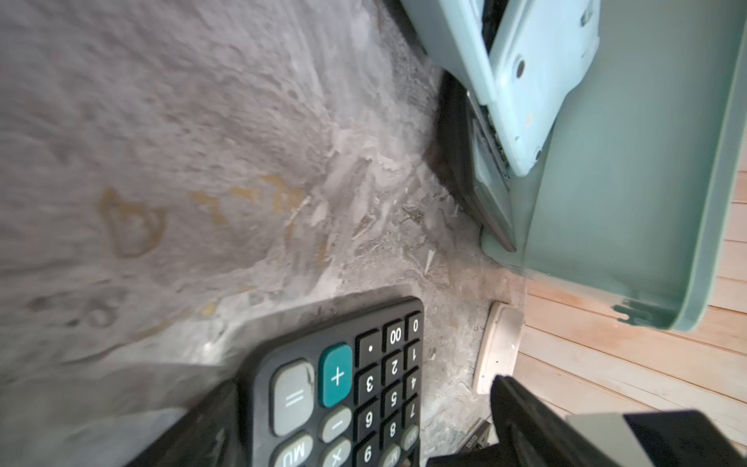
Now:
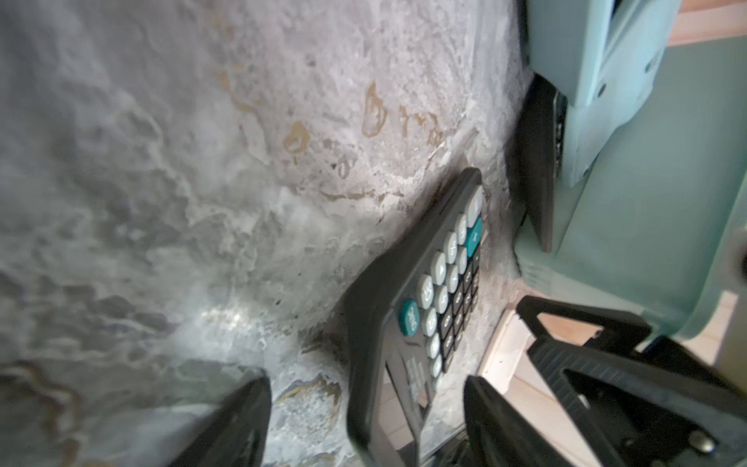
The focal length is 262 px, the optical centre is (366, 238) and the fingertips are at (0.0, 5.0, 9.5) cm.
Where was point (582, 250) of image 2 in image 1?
[551, 241]
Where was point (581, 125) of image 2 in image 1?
[509, 112]
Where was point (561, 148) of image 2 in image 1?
[498, 139]
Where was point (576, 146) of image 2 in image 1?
[513, 134]
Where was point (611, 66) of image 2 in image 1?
[524, 39]
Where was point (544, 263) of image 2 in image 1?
[514, 260]
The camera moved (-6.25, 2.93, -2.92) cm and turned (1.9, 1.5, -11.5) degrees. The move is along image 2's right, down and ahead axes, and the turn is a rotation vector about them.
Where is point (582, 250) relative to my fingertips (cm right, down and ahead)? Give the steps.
In image 1: (551, 241)
Lens distortion: small
With the camera's turn undone = (551, 241) rotated by (-1.9, -1.5, 11.5) degrees = (536, 285)
Parallax in x = 536 − 582 = -46 px
Pixels from centre = 536 − 366 = 170 px
Depth = (focal length × move right − pixels from centre × move ahead) ÷ parallax = (262 × (-6.25) − 170 × (-2.92)) ÷ (-46) = (-1637.5 − (-496.4)) ÷ (-46) = -1141.1 ÷ (-46) = 24.8 cm
Right of the camera = (x − centre x) × depth ÷ focal length = (582 − 366) × 24.8 ÷ 262 = 20.4 cm
Down from the camera = (y − centre y) × depth ÷ focal length = (250 − 238) × 24.8 ÷ 262 = 1.1 cm
From the fingertips = (right, down, depth) − fingertips = (20.4, 1.1, 24.8) − (0.0, 5.0, 9.5) = (20.4, -3.9, 15.3) cm
Would closing now pinch that exact spot? no
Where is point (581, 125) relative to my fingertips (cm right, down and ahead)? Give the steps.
In image 1: (509, 112)
Lens distortion: small
With the camera's turn undone = (509, 112) rotated by (-1.9, -1.5, 11.5) degrees = (519, 154)
Parallax in x = 519 − 581 = -62 px
Pixels from centre = 519 − 366 = 153 px
Depth = (focal length × move right − pixels from centre × move ahead) ÷ parallax = (262 × (-6.25) − 153 × (-2.92)) ÷ (-62) = (-1637.5 − (-446.76)) ÷ (-62) = -1190.74 ÷ (-62) = 19.2 cm
Right of the camera ≈ 15.8 cm
Down from the camera ≈ -7.8 cm
From the fingertips = (right, down, depth) − fingertips = (15.8, -7.8, 19.2) − (0.0, 5.0, 9.5) = (15.8, -12.8, 9.7) cm
Would closing now pinch that exact spot? no
